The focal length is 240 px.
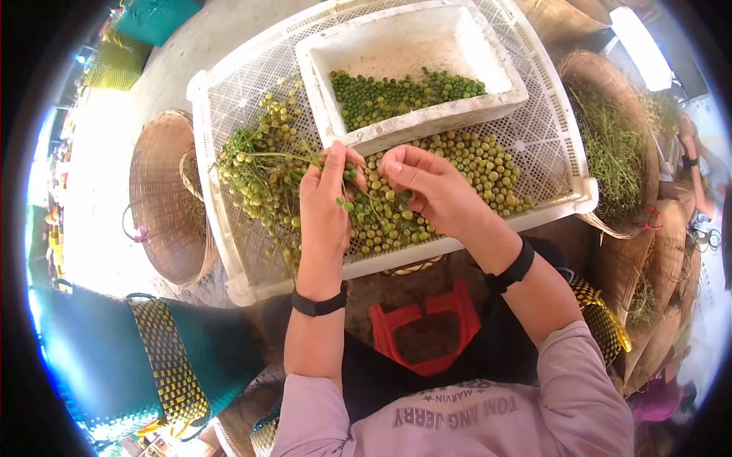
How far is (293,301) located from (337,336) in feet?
0.282

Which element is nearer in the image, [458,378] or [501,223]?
[501,223]

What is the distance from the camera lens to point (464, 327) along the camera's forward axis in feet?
2.111

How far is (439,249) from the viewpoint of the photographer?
377 millimetres

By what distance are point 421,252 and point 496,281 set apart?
141 mm

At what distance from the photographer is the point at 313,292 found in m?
0.253

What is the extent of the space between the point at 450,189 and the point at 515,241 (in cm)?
10.2

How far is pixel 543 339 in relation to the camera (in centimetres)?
26.0

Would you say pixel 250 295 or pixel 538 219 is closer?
pixel 538 219

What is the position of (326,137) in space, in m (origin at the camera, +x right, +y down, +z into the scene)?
(-0.081, -0.140, 0.299)

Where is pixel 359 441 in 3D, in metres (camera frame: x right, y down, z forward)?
(-0.028, 0.226, 0.185)

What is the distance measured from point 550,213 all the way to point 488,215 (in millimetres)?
237

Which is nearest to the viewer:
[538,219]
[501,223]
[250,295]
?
[501,223]

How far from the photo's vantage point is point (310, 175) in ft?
0.773

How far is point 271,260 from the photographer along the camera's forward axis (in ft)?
1.526

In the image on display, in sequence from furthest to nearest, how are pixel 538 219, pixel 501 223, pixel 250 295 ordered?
1. pixel 250 295
2. pixel 538 219
3. pixel 501 223

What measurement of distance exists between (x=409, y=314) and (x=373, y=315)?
176mm

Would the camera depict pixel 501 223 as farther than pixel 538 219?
No

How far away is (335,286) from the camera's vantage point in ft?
0.889

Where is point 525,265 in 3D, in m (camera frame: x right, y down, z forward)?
(0.165, 0.033, 0.239)

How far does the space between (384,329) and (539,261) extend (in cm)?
65.6

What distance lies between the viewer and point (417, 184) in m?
0.229

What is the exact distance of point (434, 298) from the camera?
2.635ft
